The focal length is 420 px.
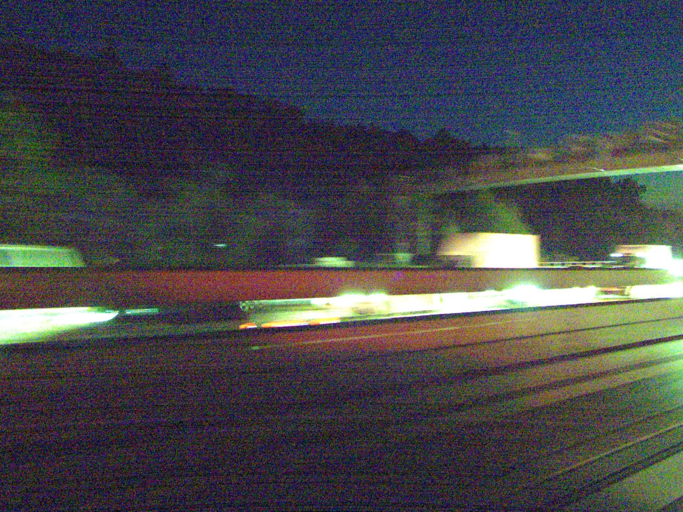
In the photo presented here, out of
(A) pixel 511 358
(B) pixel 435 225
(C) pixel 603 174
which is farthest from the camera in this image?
(B) pixel 435 225

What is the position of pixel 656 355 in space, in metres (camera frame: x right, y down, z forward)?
(3.27, 0.99, 4.47)

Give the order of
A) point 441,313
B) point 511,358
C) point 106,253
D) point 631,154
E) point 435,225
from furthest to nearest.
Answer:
point 435,225
point 106,253
point 631,154
point 511,358
point 441,313

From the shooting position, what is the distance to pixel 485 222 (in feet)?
146

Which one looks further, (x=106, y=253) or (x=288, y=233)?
(x=288, y=233)

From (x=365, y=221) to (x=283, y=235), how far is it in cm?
1149

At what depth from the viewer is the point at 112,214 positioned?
2527 centimetres

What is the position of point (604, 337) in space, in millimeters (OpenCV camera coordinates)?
(2344, 702, 3822)

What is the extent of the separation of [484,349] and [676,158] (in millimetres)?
21726

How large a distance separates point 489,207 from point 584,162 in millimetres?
22830

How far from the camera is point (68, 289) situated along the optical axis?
67.4 inches

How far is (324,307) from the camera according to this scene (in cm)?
252

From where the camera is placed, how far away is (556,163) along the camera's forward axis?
24.0 metres

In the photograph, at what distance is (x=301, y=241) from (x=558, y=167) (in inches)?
729

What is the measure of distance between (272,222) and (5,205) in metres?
17.0

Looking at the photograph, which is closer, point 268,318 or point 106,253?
point 268,318

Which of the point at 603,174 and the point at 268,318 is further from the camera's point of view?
the point at 603,174

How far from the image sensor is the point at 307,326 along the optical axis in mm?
2307

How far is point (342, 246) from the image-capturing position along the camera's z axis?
35.8m

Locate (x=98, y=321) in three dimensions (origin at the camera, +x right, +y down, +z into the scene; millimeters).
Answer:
(-1070, 277, 1816)

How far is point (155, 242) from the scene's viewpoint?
82.1 ft

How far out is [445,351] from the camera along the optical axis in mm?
2692

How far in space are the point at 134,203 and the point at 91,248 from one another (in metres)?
4.06
